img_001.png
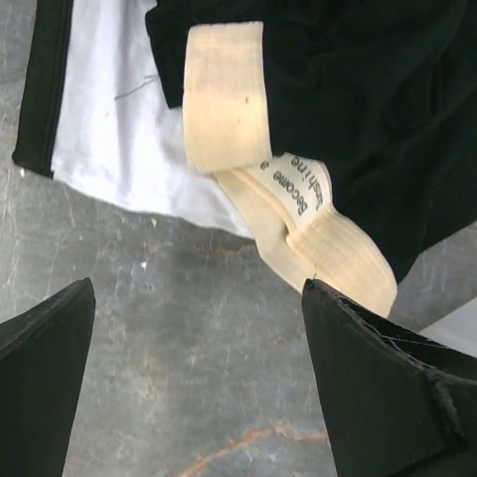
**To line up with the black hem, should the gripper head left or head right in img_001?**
Left.

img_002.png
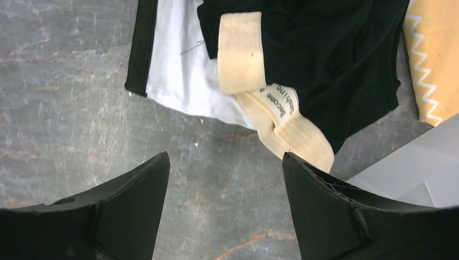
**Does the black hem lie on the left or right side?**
Left.

